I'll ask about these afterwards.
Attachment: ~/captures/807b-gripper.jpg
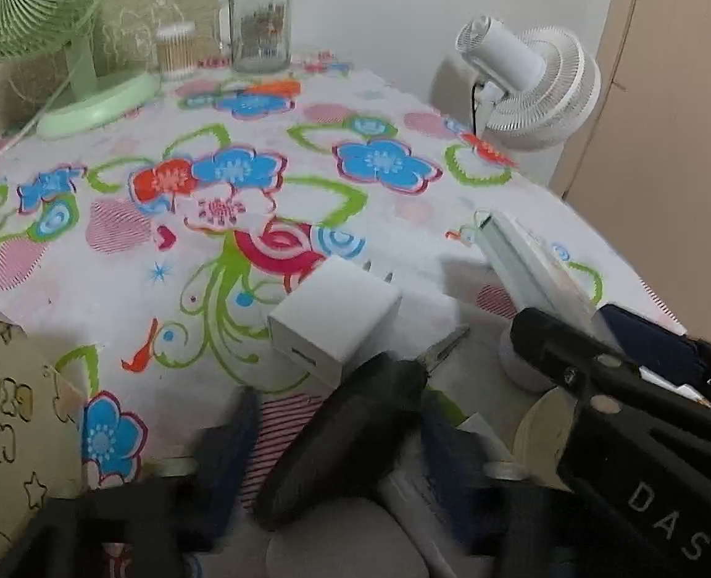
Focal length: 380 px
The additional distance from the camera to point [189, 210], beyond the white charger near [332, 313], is 71 mm.
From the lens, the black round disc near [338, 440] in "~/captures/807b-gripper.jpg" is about 102 mm away.
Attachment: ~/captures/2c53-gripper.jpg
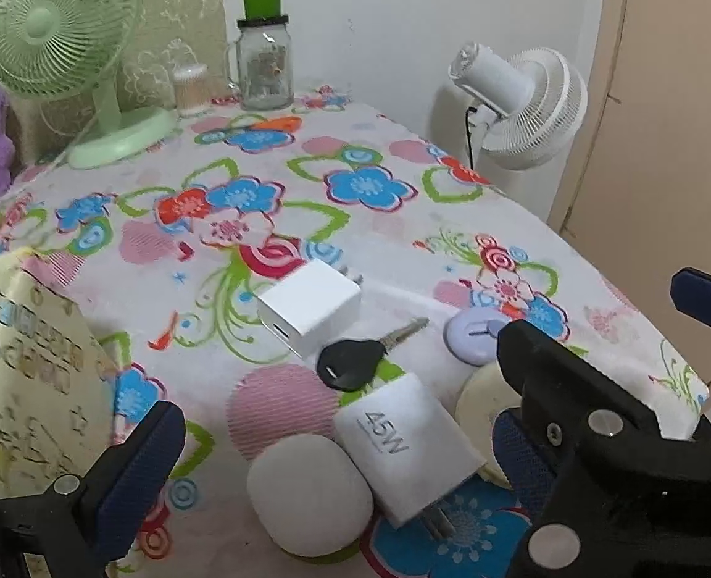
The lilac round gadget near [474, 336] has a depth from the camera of 208 mm.
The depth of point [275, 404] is 183 mm.
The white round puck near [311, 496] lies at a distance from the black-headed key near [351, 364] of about 78 mm.
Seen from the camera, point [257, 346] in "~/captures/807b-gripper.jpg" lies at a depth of 165 mm.
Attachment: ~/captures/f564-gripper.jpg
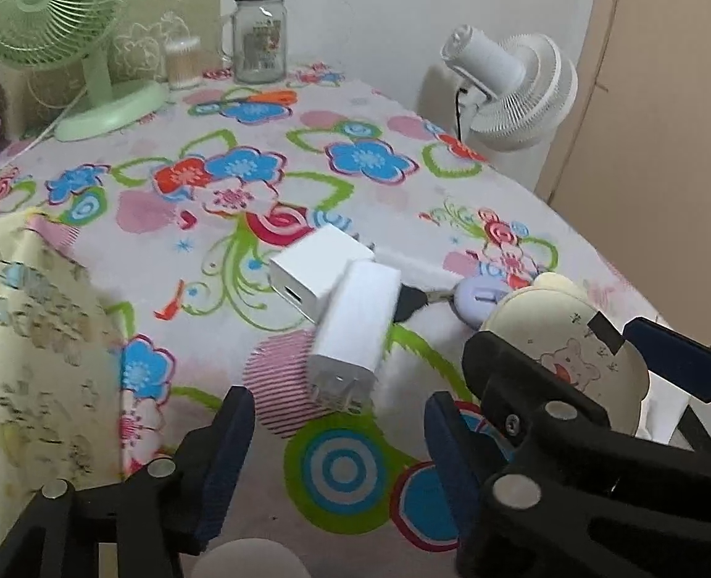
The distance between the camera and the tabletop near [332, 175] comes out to 304 mm.
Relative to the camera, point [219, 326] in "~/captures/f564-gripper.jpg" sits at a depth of 195 mm.
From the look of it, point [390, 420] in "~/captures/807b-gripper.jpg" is 107 mm from the camera.
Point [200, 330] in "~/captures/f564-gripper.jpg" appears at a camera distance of 192 mm.
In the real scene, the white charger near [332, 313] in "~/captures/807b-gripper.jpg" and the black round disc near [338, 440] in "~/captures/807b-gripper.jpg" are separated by 60 mm, point to point.
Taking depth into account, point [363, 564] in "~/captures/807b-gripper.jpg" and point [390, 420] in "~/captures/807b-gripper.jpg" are 48 mm apart.
